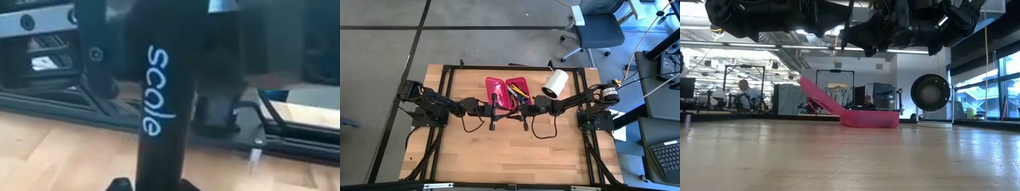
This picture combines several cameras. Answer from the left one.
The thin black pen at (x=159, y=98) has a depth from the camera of 85 millimetres.
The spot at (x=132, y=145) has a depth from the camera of 497 millimetres.
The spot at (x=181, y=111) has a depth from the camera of 86 millimetres.
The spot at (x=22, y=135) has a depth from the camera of 481 millimetres.
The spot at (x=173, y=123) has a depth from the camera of 86 millimetres.
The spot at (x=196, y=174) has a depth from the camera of 455 millimetres.
